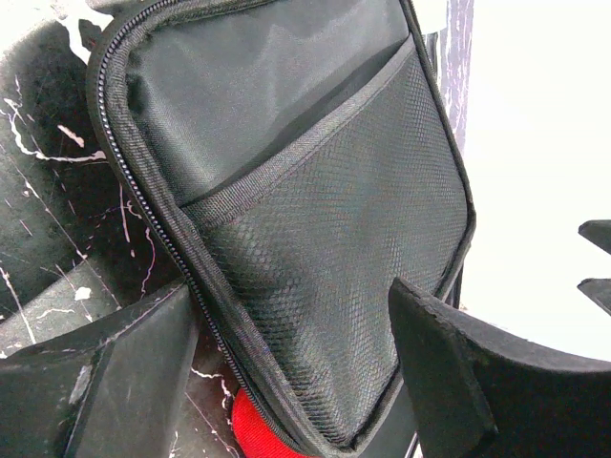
### When you look at this picture and think about how far things are from the camera, which would you say is nearer, the spot at pixel x=189, y=123 or the spot at pixel x=348, y=439? Use a full sentence.
In the comparison between the spot at pixel x=189, y=123 and the spot at pixel x=348, y=439, the closer to the camera is the spot at pixel x=189, y=123.

### The spot at pixel x=372, y=217 to the spot at pixel x=348, y=439, how far? Use a full sentence.
A string stretched from the spot at pixel x=372, y=217 to the spot at pixel x=348, y=439 would measure 117 millimetres.

### From where this photo was taken, how far away is the spot at pixel x=16, y=237? Use a full sentence.
The spot at pixel x=16, y=237 appears at a camera distance of 133 millimetres.

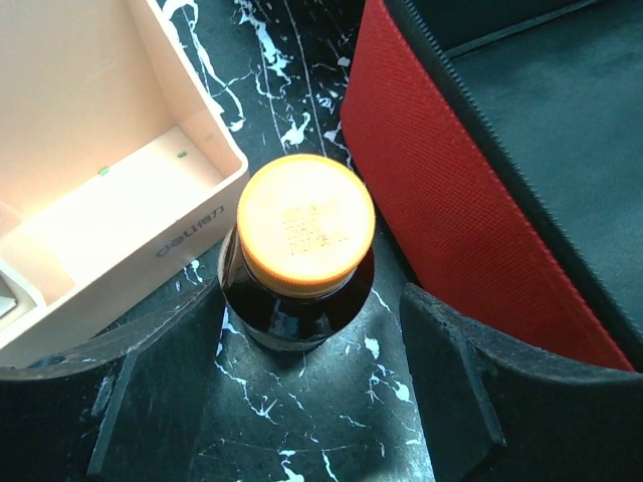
### When you look at this picture and think about how far things are from the camera, which would you say is nearer, the spot at pixel x=591, y=80 or the spot at pixel x=114, y=346? Use a full sentence.
In the comparison between the spot at pixel x=591, y=80 and the spot at pixel x=114, y=346, the closer to the camera is the spot at pixel x=114, y=346.

### The spot at pixel x=332, y=91 to the spot at pixel x=20, y=108, how far? Use a full sentence.
A string stretched from the spot at pixel x=332, y=91 to the spot at pixel x=20, y=108 would measure 139 millimetres.

### From where this photo was taken, how far away is the spot at pixel x=267, y=258? Use a full sentence.
The spot at pixel x=267, y=258 appears at a camera distance of 83 millimetres.

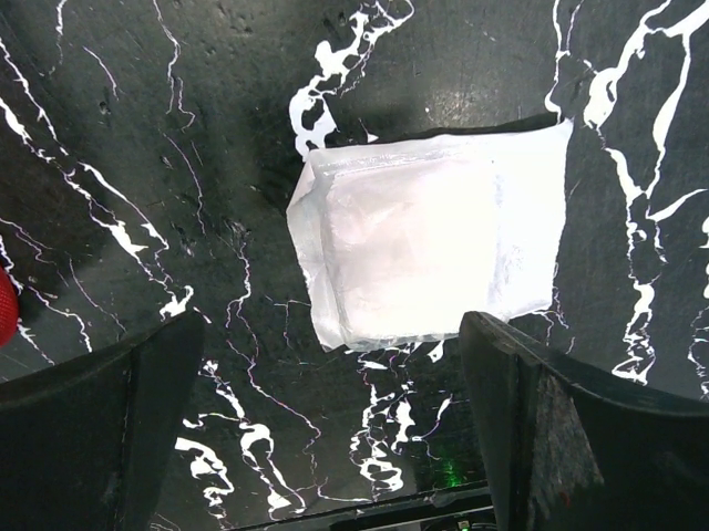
### When you look at this picture and think about how far things are from the camera, which would you say is nearer, the spot at pixel x=294, y=229 or the spot at pixel x=70, y=496? Use a full sentence.
In the comparison between the spot at pixel x=294, y=229 and the spot at pixel x=70, y=496, the closer to the camera is the spot at pixel x=70, y=496.

### The spot at pixel x=294, y=229 to the spot at pixel x=520, y=114, how far? Use a full sentence.
A string stretched from the spot at pixel x=294, y=229 to the spot at pixel x=520, y=114 would measure 96 millimetres.

### From where this photo was taken, how far away is the spot at pixel x=337, y=139? Use a full sentence.
The spot at pixel x=337, y=139 appears at a camera distance of 162 millimetres.

